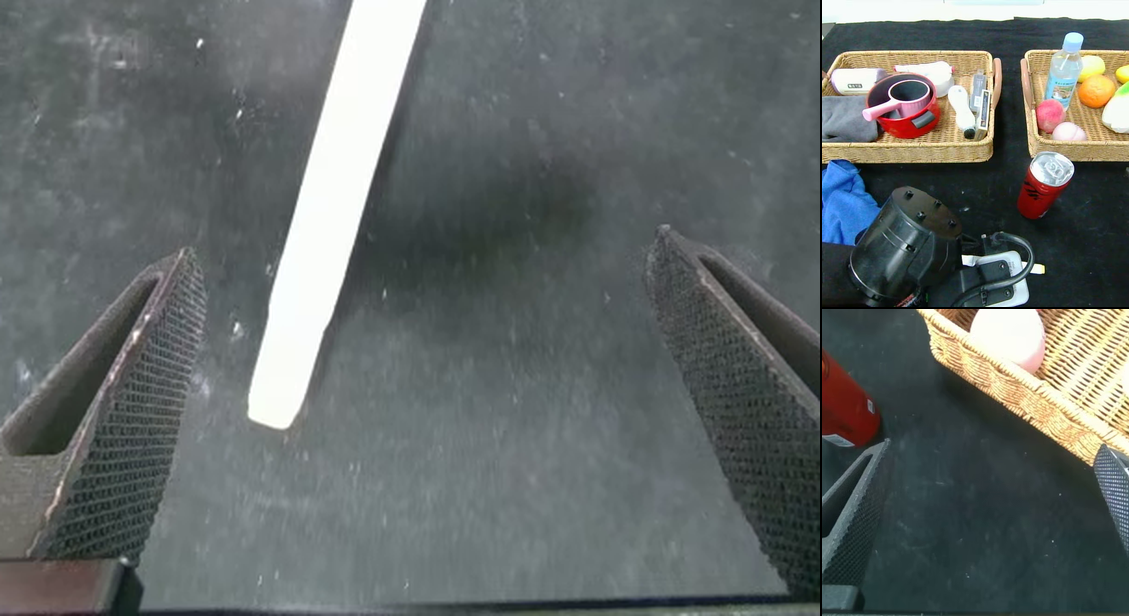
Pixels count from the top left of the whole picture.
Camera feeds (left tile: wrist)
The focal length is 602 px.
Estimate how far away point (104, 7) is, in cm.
15.2
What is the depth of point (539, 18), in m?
0.148
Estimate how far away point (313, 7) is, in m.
0.150
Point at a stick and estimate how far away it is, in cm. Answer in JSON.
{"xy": [342, 169], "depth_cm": 14.8}
